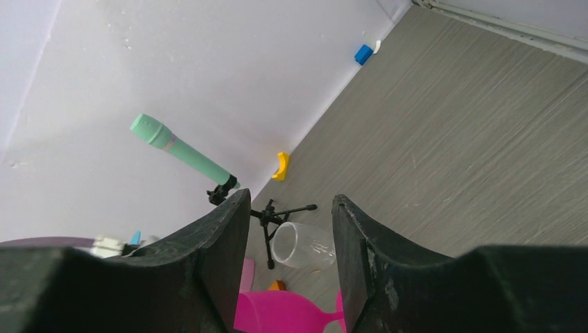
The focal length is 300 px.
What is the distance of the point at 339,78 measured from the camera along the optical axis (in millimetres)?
773

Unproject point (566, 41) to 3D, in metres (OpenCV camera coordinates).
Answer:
(0.371, -0.173, 0.407)

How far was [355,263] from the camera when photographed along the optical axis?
93 mm

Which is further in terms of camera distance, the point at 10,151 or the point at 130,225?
the point at 130,225

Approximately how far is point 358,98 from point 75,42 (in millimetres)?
598

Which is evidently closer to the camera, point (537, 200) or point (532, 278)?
point (532, 278)

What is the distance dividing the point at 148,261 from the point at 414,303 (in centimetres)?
5.5

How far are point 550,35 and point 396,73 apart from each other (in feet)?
0.84

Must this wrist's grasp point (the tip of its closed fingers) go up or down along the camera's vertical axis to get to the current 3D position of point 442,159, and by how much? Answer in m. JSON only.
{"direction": "up", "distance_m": 0.029}

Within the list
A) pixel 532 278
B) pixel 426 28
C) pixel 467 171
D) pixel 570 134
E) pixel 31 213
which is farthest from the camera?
pixel 31 213

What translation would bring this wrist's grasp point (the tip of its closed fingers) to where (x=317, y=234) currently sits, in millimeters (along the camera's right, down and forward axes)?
(35, 82, 296)

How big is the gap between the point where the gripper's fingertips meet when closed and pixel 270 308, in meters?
0.19

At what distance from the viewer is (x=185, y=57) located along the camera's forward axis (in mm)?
650

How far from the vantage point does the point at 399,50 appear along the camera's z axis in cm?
65.3

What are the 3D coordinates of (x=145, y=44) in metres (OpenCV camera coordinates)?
(-0.312, -0.256, 0.616)

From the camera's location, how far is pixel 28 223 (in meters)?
0.79

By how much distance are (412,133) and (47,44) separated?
71.6 cm

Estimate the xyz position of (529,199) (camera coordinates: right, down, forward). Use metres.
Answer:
(0.293, 0.040, 0.373)

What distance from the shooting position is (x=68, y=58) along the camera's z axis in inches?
23.45

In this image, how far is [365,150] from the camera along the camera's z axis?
62.8 cm

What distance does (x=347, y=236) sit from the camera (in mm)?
106

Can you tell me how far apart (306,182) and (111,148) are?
484 millimetres

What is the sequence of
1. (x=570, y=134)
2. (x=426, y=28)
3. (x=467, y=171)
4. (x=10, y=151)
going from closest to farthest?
1. (x=570, y=134)
2. (x=467, y=171)
3. (x=426, y=28)
4. (x=10, y=151)

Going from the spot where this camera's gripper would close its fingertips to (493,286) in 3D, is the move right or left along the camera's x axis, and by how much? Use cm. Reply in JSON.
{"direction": "right", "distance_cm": 2.6}

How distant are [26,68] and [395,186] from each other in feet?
2.46

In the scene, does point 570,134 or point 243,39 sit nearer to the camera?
point 570,134

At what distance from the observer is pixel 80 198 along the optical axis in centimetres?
78.6
